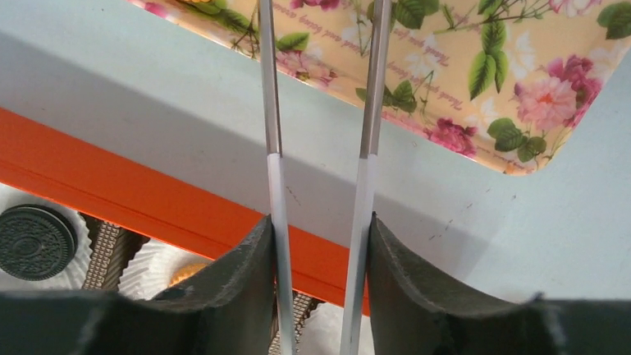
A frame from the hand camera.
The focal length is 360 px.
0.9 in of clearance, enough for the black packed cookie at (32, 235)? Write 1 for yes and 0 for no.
0
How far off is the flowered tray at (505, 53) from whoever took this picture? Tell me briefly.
Its depth is about 7.5 in.
